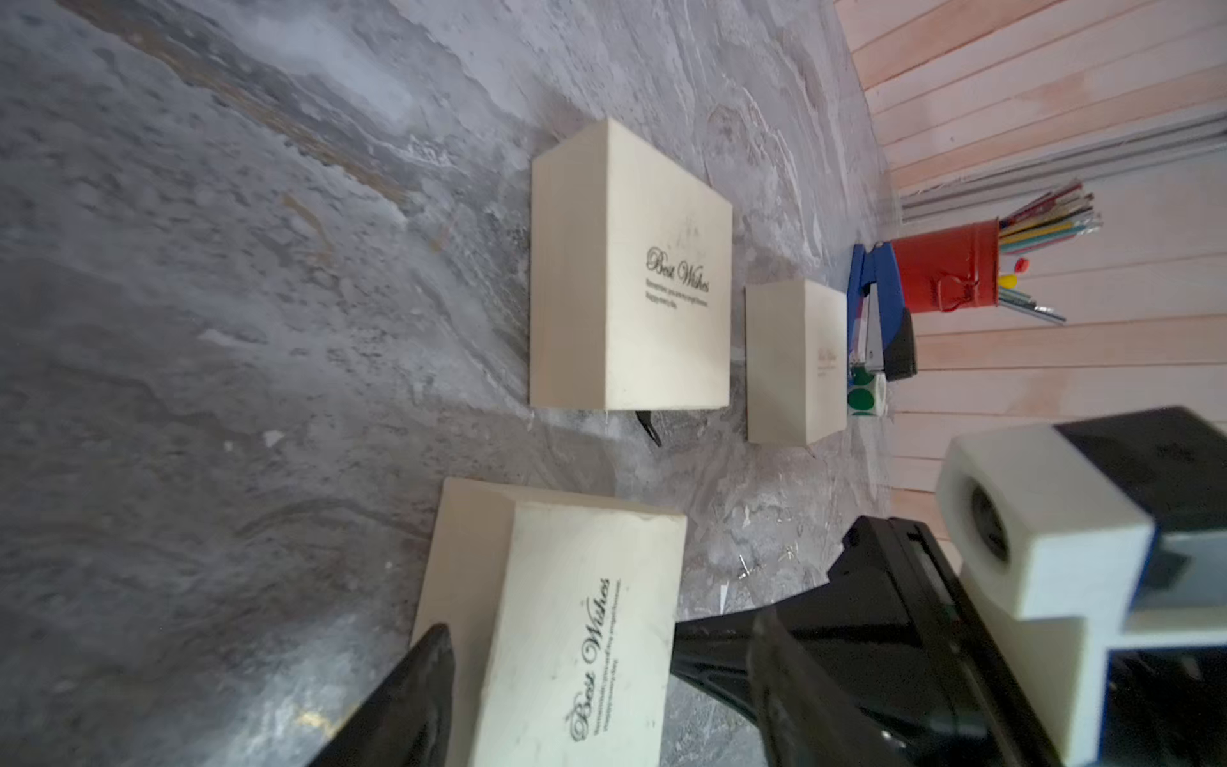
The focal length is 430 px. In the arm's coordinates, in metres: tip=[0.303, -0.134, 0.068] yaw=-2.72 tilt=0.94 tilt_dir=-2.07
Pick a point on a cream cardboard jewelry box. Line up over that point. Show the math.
Cream cardboard jewelry box: at (551, 571)
Where the gripper would land: (557, 614)
Offset right in the image ≈ -0.002 m
Offset up in the image ≈ 0.011 m
Image right, in the arm's axes = (cos(yaw), sin(yaw)) = (cos(-2.72), sin(-2.72)) = (-0.912, -0.409)
Image up, in the arm's axes = (-sin(yaw), cos(yaw)) = (0.409, -0.912)
Move = offset right × image right + offset up × image up = -0.002 × (-0.912, -0.409) + 0.011 × (0.409, -0.912) = (0.006, -0.009) m
Goal = tip + move = (0.303, -0.134) + (0.006, -0.009) = (0.309, -0.143) m
Distance to move = √(0.006² + (-0.009)²) = 0.011 m
Lined up before moving (within 0.02 m)? 0.011 < 0.02, so yes
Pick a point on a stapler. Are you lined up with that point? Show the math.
Stapler: at (879, 326)
Where the gripper would land: (557, 614)
Offset right in the image ≈ 0.410 m
Offset up in the image ≈ 0.123 m
Image right, in the arm's axes = (cos(yaw), sin(yaw)) = (cos(-2.72), sin(-2.72)) = (-0.912, -0.409)
Image up, in the arm's axes = (-sin(yaw), cos(yaw)) = (0.409, -0.912)
Move = offset right × image right + offset up × image up = 0.410 × (-0.912, -0.409) + 0.123 × (0.409, -0.912) = (-0.324, -0.280) m
Goal = tip + move = (0.303, -0.134) + (-0.324, -0.280) = (-0.021, -0.414) m
Distance to move = √((-0.324)² + (-0.280)²) = 0.428 m
Lined up (within 0.02 m)? 0.428 ≥ 0.02, so no
